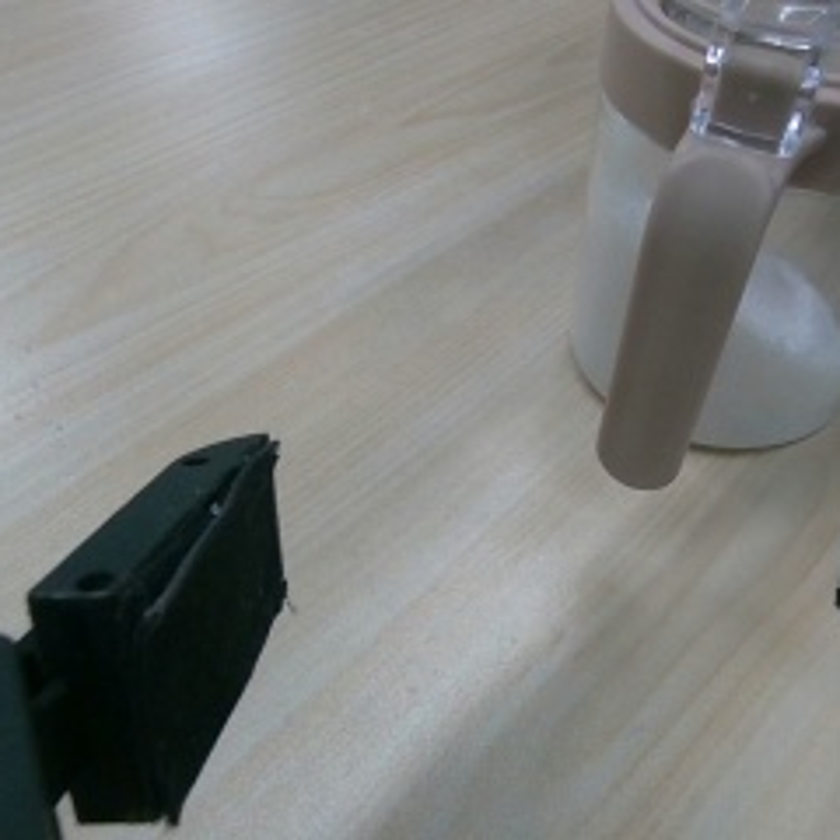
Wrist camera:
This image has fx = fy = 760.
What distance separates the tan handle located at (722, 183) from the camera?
Approximately 11.3 cm.

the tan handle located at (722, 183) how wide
1.7 cm wide.

